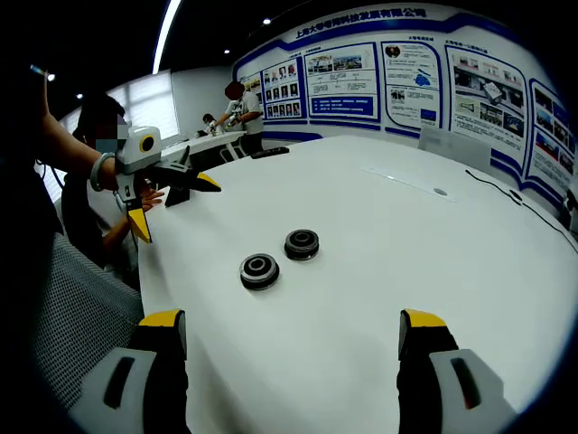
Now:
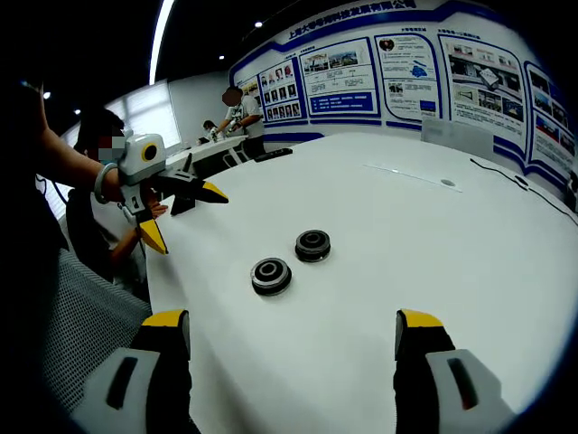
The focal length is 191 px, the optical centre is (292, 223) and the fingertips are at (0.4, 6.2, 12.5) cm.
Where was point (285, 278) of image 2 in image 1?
[273, 274]
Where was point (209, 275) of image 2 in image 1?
[197, 268]
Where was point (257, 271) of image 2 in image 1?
[246, 266]
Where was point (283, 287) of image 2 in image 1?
[270, 283]
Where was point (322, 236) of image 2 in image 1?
[311, 235]
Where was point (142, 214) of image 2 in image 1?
[132, 203]
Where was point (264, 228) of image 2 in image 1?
[255, 224]
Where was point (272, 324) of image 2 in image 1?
[258, 318]
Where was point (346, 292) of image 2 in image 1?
[333, 291]
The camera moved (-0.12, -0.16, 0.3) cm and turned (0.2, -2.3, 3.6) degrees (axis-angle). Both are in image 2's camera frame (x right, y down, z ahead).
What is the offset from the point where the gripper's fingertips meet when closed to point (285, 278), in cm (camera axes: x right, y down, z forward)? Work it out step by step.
Match in image 1: (273, 274)
Lens distortion: small
Corrected for the turn = (273, 274) rotated by (-0.2, 2.3, -3.6) degrees = (284, 275)
Shift in y = 275 - 278 = -3 px, too small to triangulate
Depth ≈ 19.2 cm
Right of the camera ≈ -0.7 cm
Down from the camera ≈ 5.7 cm
From the fingertips = (right, down, depth) - fingertips = (-0.7, 5.7, 19.2) - (0.4, 6.2, 12.5) = (-1.1, -0.5, 6.7) cm
Is that point where the fingertips would close? no
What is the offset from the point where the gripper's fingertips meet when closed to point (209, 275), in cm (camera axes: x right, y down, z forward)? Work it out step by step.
Match in image 1: (197, 268)
Lens distortion: too large to triangulate
Depth ≈ 23.0 cm
Right of the camera ≈ -11.1 cm
Down from the camera ≈ 6.9 cm
From the fingertips = (right, down, depth) - fingertips = (-11.1, 6.9, 23.0) - (0.4, 6.2, 12.5) = (-11.5, 0.7, 10.5) cm
Is that point where the fingertips would close? no
